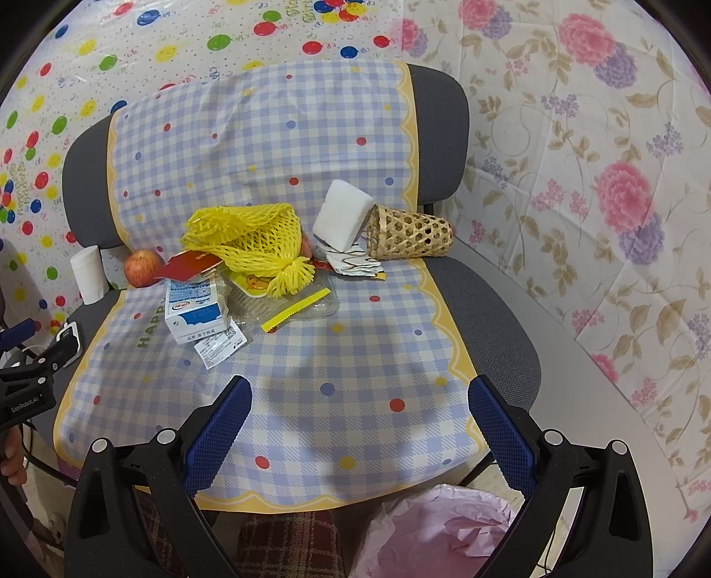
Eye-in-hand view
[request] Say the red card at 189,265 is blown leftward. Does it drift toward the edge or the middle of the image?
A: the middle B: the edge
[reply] B
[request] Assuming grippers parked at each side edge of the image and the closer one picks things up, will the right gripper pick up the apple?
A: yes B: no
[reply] B
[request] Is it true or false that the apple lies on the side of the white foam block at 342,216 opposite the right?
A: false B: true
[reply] B
